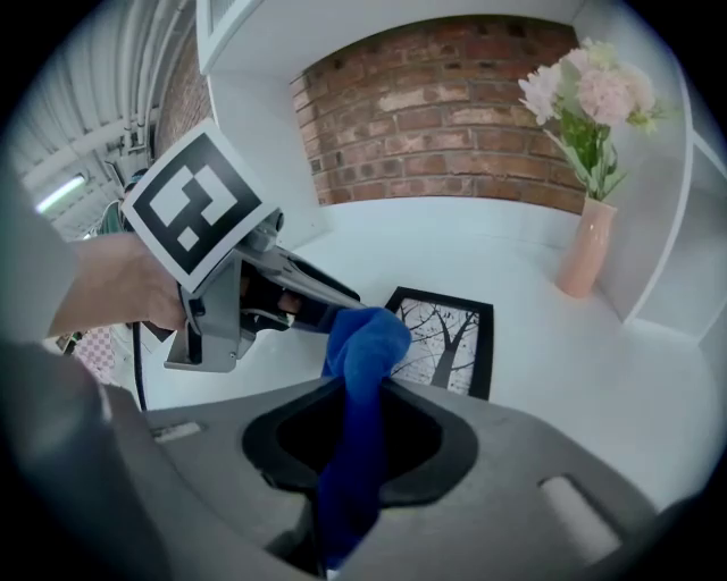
How much deeper does pixel (323, 236) sit in the image than pixel (353, 269)? -> 20.3 centimetres.
At what distance from the camera does the blue cloth @ (367, 337) appear? -> 11.3 centimetres.
Judging by depth only, is pixel (323, 162) nearer to the viewer than pixel (362, 322)? True or false? -> False.
From where this photo was taken, how far away is pixel (498, 304)? -> 17.5 centimetres.
How far into the scene is pixel (239, 387), counting from the camera? -> 14.3 centimetres.
